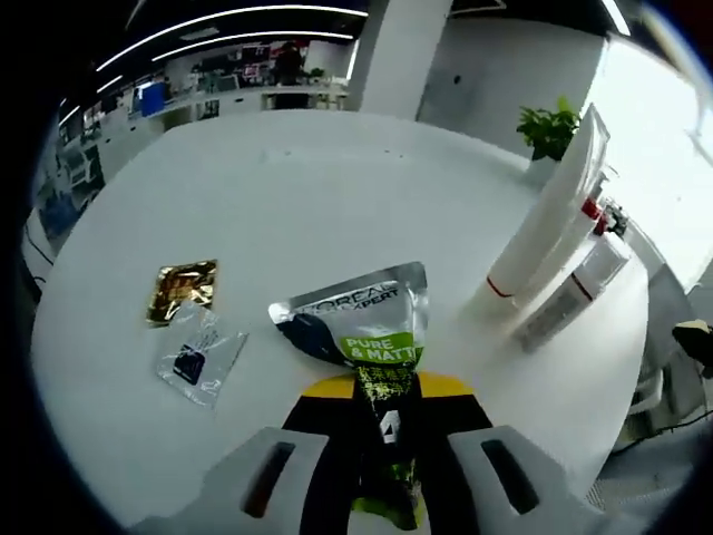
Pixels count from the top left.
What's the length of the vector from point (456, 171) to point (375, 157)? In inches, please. 7.5 inches
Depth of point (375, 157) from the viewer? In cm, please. 40.7 centimeters
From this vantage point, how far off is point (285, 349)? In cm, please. 13.9 centimeters
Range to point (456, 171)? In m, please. 0.472 meters
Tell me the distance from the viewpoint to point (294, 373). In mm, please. 129 millimeters
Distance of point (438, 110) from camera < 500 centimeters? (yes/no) yes
